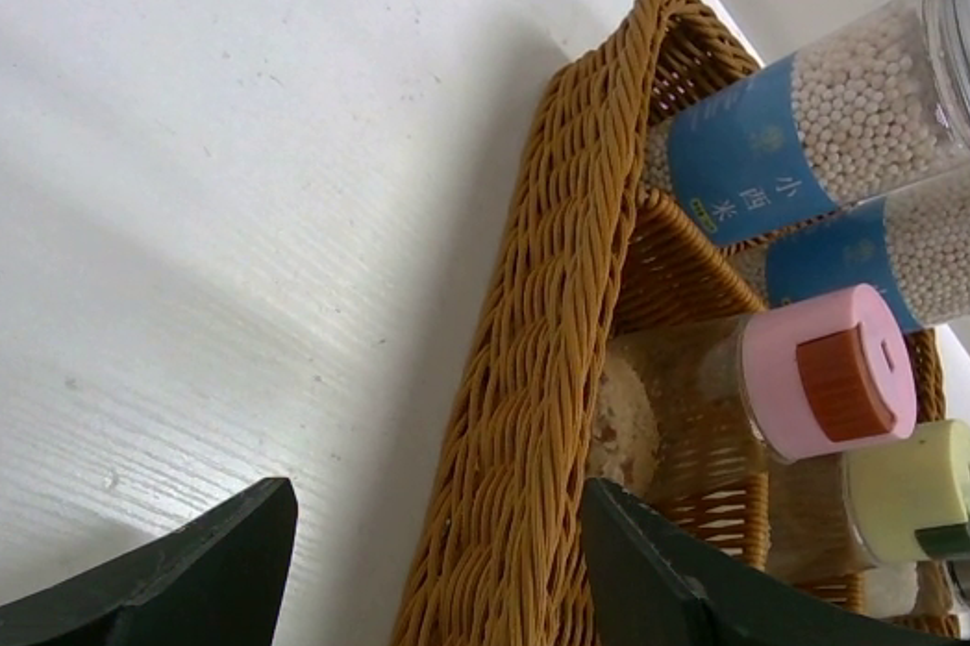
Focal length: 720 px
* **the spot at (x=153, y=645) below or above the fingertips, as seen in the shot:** below
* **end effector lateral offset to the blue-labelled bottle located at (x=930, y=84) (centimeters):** right 14.9
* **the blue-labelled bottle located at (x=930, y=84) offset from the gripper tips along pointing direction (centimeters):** 13.4
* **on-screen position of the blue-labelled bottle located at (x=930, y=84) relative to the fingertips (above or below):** above
